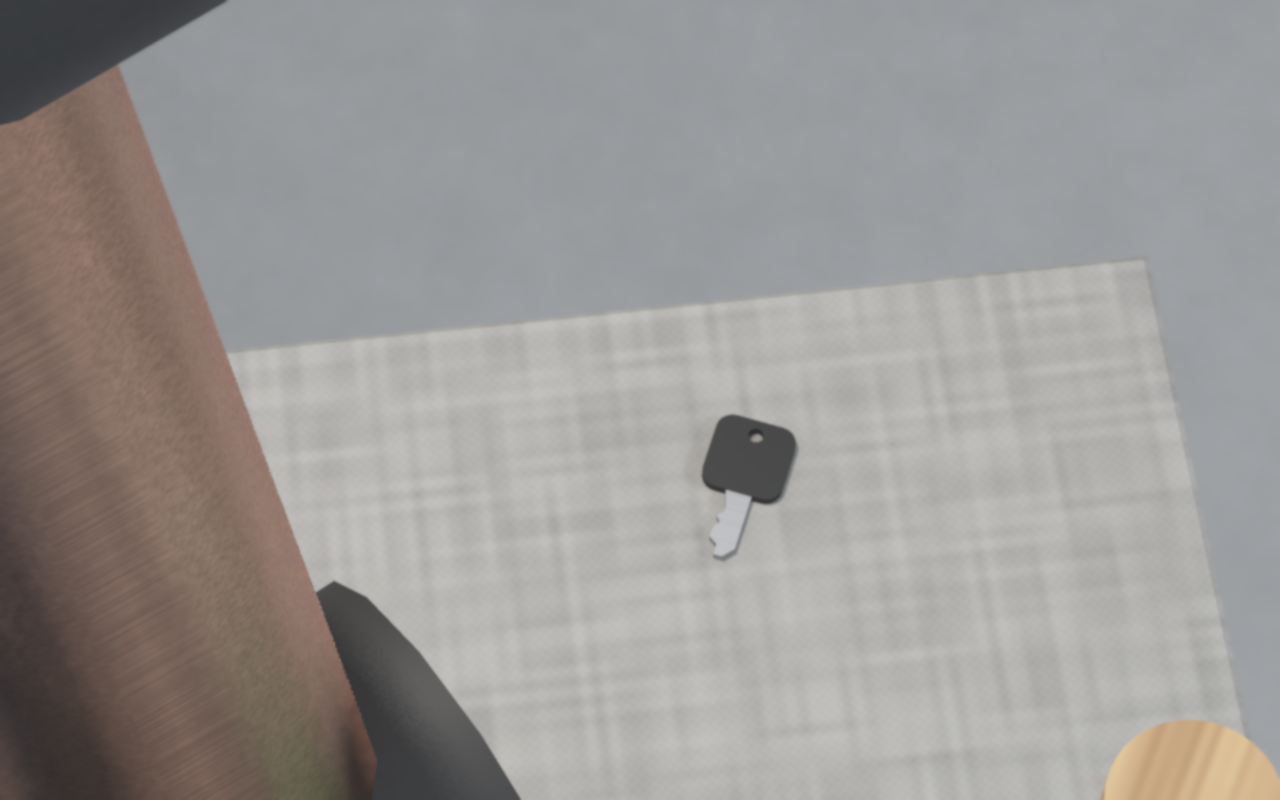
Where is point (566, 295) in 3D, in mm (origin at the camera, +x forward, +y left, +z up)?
(1970, 39, 55)

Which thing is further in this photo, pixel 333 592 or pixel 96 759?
pixel 333 592

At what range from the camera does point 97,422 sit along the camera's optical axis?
632mm

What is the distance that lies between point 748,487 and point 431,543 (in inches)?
3.31

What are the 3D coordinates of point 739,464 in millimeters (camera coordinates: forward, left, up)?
(973, -26, -17)

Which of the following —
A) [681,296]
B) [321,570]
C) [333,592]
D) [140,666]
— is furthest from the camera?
[681,296]

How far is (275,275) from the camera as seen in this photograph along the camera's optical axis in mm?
1972

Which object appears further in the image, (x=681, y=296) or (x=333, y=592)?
(x=681, y=296)

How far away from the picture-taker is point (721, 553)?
0.962m

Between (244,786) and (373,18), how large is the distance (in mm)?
1368

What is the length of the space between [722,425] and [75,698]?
0.330 metres

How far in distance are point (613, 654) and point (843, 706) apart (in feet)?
0.198

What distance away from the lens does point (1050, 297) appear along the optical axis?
1.001 m

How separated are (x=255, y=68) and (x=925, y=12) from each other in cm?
37.1

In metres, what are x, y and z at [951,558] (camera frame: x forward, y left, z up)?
(0.965, -0.081, -0.041)

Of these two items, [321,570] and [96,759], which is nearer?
[96,759]

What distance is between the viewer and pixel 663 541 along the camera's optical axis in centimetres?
96.6

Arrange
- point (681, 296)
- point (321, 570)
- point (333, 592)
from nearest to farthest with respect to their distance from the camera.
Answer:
point (333, 592) → point (321, 570) → point (681, 296)

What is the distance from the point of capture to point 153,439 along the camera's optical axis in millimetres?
645

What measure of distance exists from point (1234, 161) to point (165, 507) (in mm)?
1425

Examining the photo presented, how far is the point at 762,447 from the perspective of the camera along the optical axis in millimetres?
975

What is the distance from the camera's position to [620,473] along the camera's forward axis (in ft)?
3.198

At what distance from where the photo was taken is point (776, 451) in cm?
97.5
